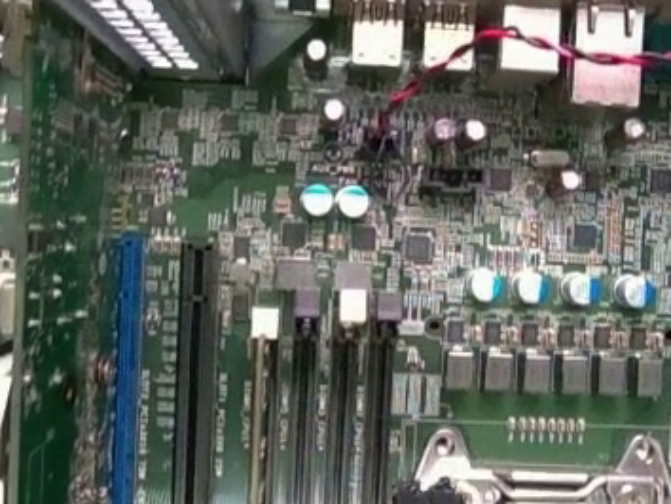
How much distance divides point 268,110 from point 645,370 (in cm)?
12.3

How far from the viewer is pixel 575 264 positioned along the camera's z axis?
8.05 inches

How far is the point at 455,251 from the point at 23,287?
0.373 ft

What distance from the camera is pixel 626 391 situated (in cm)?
20.3

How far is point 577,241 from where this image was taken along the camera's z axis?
0.204 metres

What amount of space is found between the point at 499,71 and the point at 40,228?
10.9 centimetres

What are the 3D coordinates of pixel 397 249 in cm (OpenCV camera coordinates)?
(1.7, -0.1, 20.3)

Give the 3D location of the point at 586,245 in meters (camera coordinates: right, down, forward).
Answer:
(0.069, -0.002, 0.204)

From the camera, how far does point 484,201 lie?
204 millimetres

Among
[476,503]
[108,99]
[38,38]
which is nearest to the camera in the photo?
[38,38]

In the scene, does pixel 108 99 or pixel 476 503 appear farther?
pixel 476 503

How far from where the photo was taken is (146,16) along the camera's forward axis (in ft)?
0.462

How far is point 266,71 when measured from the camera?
0.202 m

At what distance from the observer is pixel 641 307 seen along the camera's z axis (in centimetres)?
20.5

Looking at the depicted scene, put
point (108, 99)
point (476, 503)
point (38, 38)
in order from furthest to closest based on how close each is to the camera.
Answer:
1. point (476, 503)
2. point (108, 99)
3. point (38, 38)

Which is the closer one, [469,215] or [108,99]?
[108,99]

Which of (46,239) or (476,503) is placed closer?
(46,239)

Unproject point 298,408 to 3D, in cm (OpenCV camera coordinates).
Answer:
(-1.0, 4.2, 20.1)

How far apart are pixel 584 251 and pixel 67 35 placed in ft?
0.461

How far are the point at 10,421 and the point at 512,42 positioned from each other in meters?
0.132

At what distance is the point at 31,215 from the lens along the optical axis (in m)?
0.132

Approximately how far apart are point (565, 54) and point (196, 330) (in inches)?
4.46

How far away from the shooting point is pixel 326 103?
0.190 m
